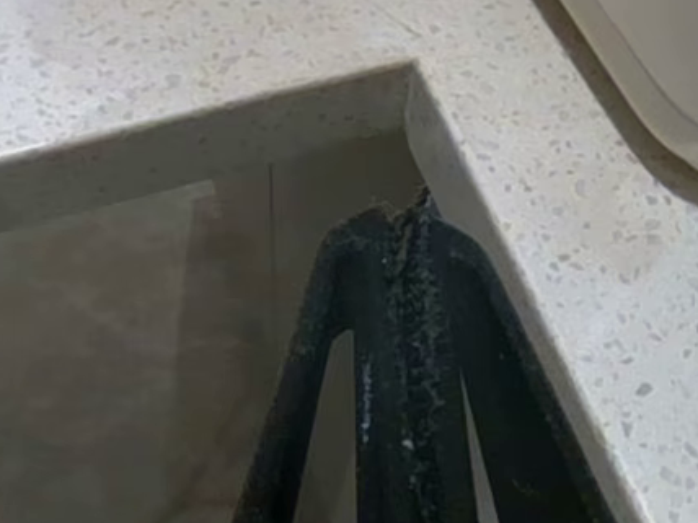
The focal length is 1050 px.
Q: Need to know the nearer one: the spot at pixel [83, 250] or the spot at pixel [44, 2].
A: The spot at pixel [44, 2] is the nearer one.
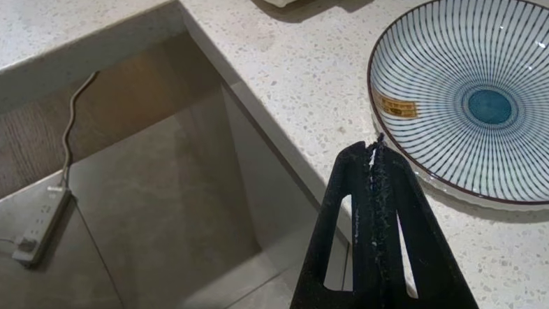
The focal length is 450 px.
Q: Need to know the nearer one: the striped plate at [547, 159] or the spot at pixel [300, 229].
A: The striped plate at [547, 159] is the nearer one.
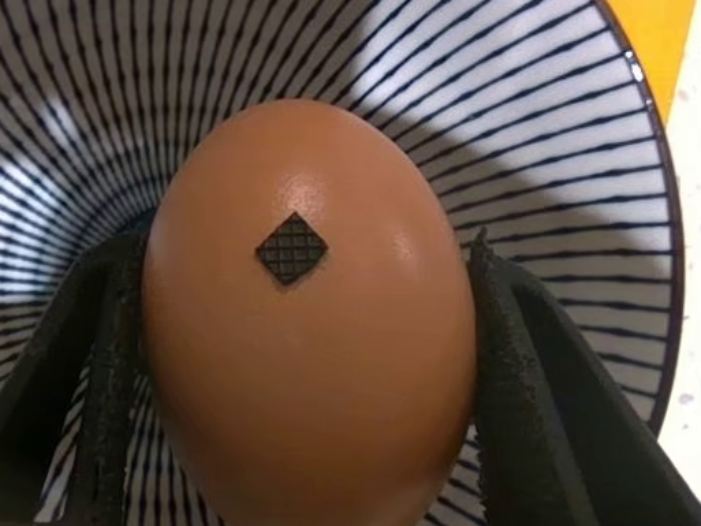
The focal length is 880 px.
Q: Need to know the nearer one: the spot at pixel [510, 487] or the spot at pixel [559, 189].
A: The spot at pixel [510, 487] is the nearer one.
